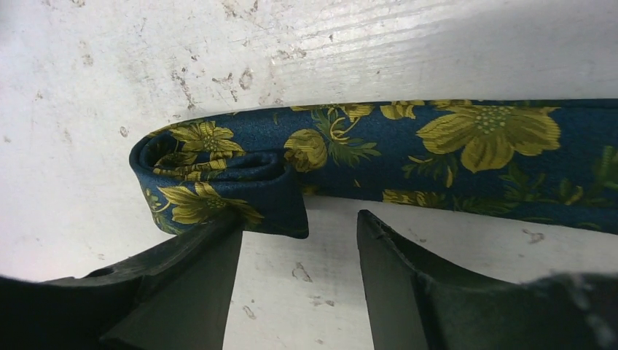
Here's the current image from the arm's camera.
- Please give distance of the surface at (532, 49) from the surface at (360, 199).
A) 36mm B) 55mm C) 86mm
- C) 86mm
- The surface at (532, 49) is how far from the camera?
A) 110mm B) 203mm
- A) 110mm
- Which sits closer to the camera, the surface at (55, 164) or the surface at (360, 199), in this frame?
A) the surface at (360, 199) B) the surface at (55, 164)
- A) the surface at (360, 199)
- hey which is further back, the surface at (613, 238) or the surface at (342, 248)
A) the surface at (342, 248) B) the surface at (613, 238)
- A) the surface at (342, 248)
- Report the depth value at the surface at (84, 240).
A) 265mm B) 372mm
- A) 265mm
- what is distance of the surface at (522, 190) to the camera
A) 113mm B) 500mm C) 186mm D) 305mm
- A) 113mm
